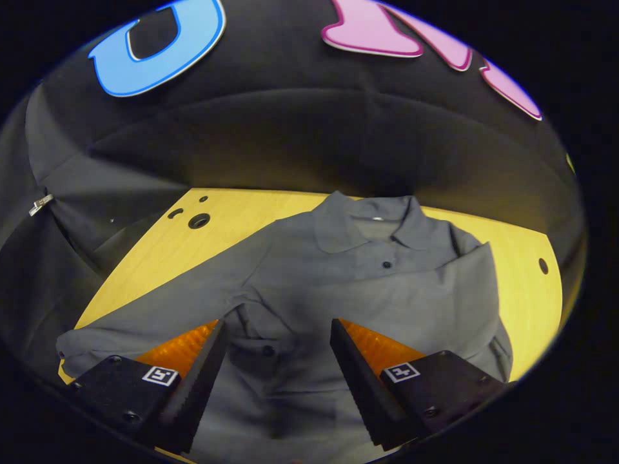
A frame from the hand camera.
Prompt: How much more distant than the spot at pixel (x=197, y=87) is the spot at pixel (x=429, y=223), in m? Roughly is fine.
Response: 0.15

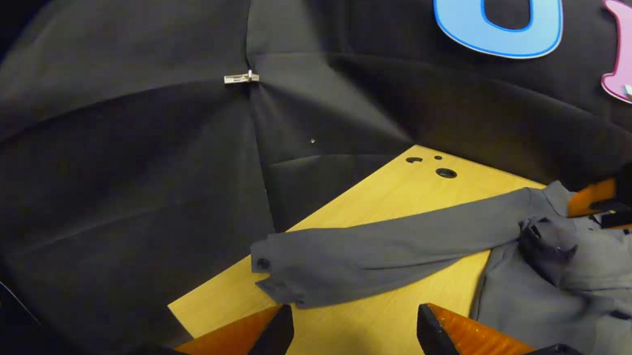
Prompt: How much more distant than the spot at pixel (x=460, y=30) is the spot at pixel (x=264, y=99), in m? Roughly is fine.
Response: 0.28

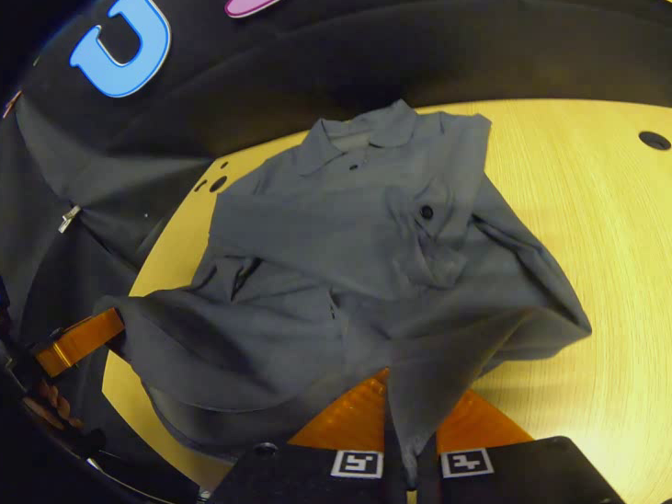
Prompt: How much more distant than the spot at pixel (x=612, y=373) is the spot at pixel (x=545, y=172), in m? Roughly is fine.
Response: 0.14

